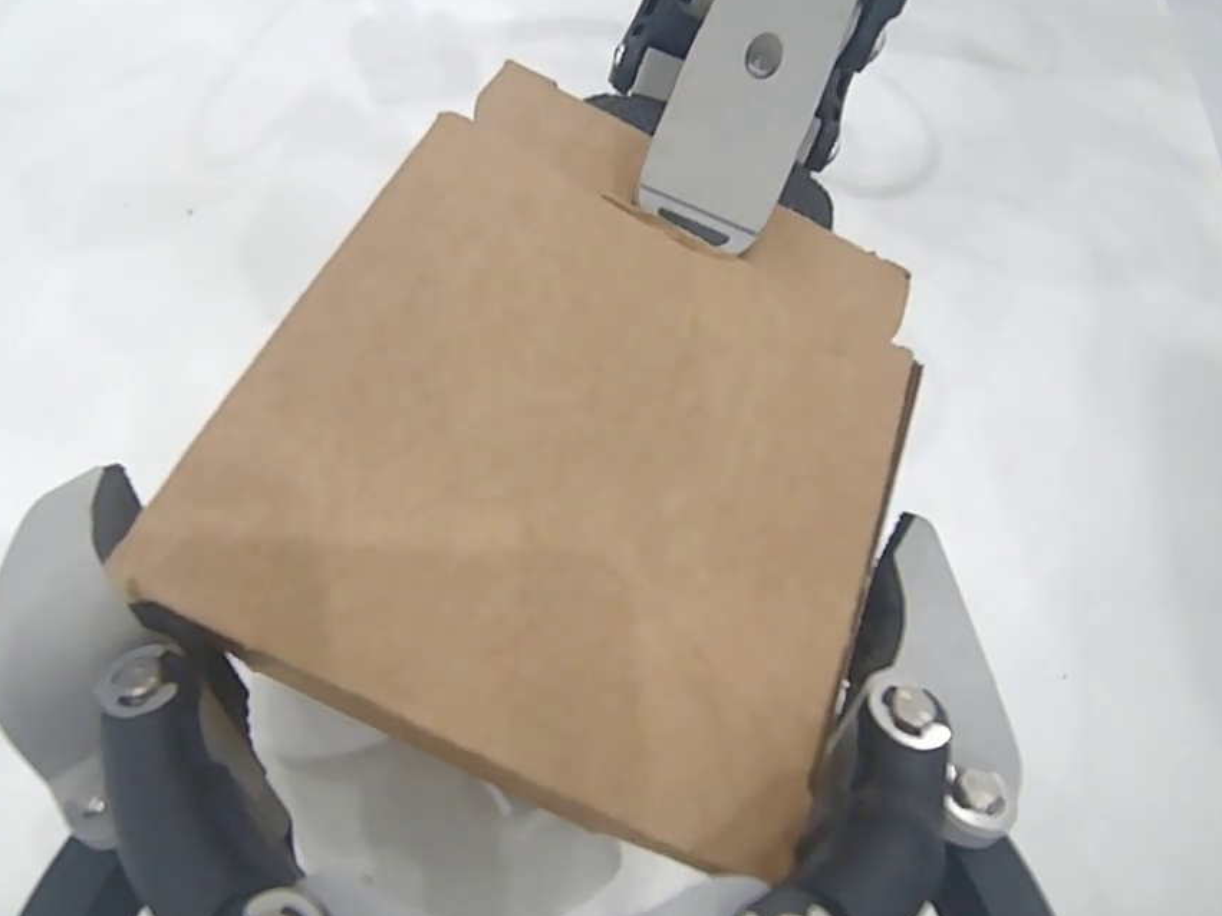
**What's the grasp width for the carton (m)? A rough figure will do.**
0.10 metres

